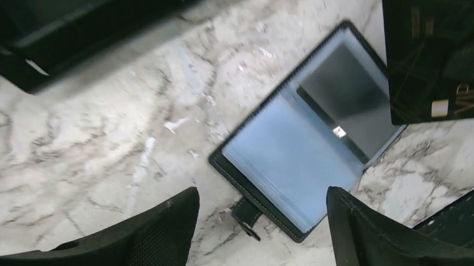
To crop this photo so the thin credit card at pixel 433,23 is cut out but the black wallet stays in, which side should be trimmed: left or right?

Right

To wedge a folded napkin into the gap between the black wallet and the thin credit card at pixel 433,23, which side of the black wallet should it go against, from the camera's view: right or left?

Right

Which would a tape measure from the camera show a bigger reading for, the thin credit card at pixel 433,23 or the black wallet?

The black wallet

